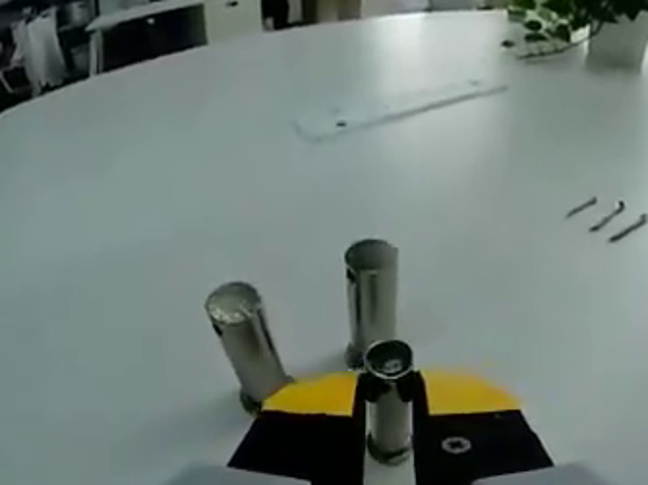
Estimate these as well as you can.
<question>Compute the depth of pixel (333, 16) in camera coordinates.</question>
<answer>About 3142 mm.</answer>
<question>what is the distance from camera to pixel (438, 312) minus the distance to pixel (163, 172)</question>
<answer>About -141 mm.</answer>
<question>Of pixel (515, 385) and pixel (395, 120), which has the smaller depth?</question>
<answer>Pixel (515, 385).</answer>
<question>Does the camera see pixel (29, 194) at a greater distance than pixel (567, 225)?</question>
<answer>Yes.</answer>
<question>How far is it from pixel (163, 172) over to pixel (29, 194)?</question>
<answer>About 161 mm.</answer>
